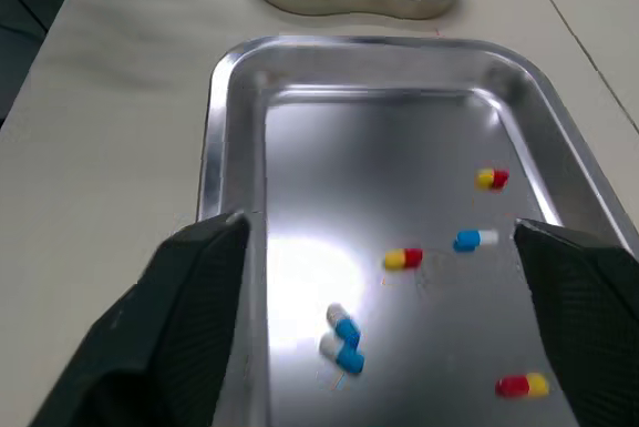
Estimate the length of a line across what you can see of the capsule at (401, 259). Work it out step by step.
Real size ≈ 2.0 cm
Opposite edges: (384, 259), (421, 259)
Size in the image = 421 - 384 = 37 px
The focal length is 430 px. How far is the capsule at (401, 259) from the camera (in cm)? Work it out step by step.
Distance from the camera = focal length * real size / size in the image = 430 * 2.0 / 37 = 23.2 cm
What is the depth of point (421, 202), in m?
0.25
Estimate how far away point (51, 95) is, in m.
0.26
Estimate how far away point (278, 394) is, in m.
0.18
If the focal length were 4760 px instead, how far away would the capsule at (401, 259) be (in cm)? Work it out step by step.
Distance from the camera = focal length * real size / size in the image = 4760 * 2.0 / 37 = 257.3 cm
